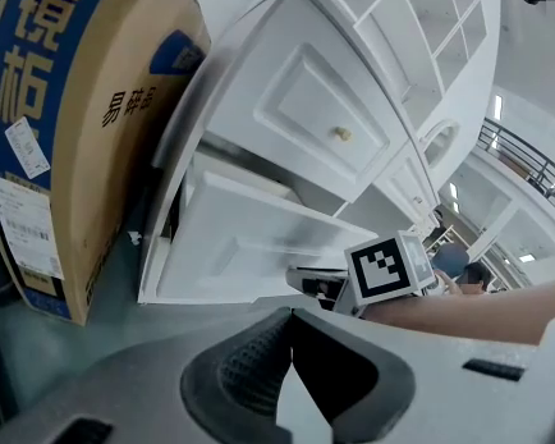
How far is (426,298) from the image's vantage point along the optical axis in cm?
16.9

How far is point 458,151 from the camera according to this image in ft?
5.304

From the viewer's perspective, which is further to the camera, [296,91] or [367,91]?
[367,91]

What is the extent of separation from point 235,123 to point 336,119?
0.169 metres

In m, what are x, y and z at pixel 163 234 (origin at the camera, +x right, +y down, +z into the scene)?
(-0.226, 0.026, 0.351)

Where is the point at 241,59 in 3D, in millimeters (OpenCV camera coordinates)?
(-46, -195, 189)

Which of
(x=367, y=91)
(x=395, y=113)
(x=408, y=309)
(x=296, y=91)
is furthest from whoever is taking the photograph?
(x=395, y=113)

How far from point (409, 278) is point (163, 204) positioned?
0.367 metres

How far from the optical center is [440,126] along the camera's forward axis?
123.8 centimetres

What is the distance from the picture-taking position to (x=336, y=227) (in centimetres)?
29.5

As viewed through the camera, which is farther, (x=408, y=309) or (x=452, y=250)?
(x=452, y=250)

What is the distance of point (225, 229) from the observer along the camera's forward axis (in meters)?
0.208

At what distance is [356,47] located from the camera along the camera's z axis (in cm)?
21.0

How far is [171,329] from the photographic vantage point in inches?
18.92

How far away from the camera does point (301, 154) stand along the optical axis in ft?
1.034

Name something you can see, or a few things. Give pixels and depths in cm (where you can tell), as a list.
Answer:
- tall cardboard box (68,110)
- pulled-out drawer (260,237): 24.2 cm

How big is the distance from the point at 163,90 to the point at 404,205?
0.767m

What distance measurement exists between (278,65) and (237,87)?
6.1 cm
